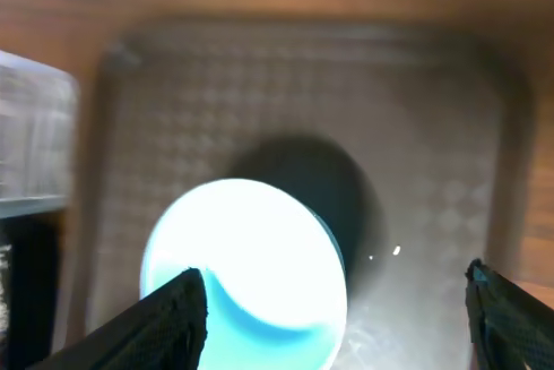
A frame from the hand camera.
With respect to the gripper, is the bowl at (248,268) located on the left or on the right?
Left, I think.
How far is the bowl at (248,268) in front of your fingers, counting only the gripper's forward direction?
It's 116 millimetres.
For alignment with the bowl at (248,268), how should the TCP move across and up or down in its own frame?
You'd move 53 millimetres to the left and 89 millimetres down.
